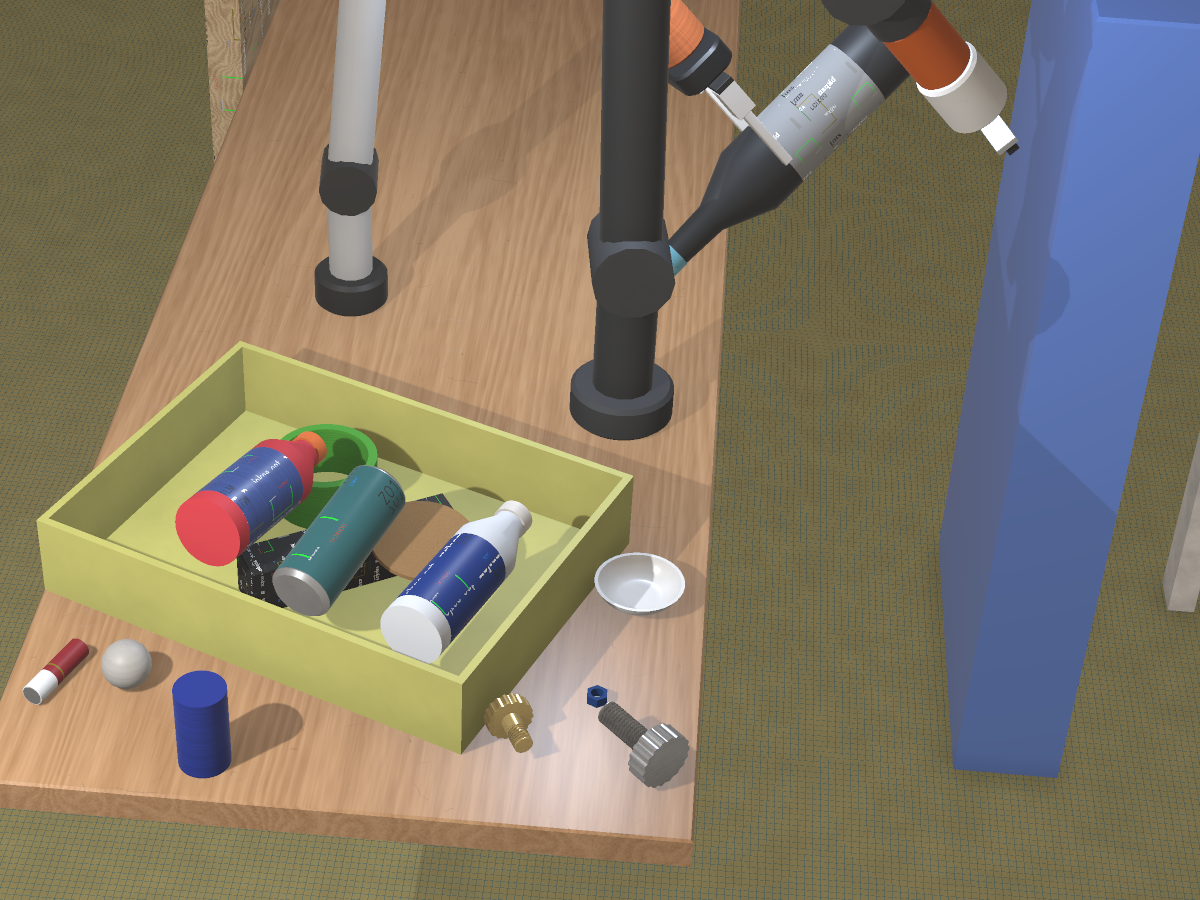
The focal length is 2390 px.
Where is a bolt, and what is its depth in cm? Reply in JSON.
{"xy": [510, 720], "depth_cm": 186.6}
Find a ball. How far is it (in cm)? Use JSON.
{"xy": [126, 664], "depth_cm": 188.7}
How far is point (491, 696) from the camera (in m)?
1.89
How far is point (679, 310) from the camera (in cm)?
238.3
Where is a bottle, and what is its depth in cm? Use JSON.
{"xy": [455, 584], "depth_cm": 189.2}
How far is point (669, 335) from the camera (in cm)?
234.7
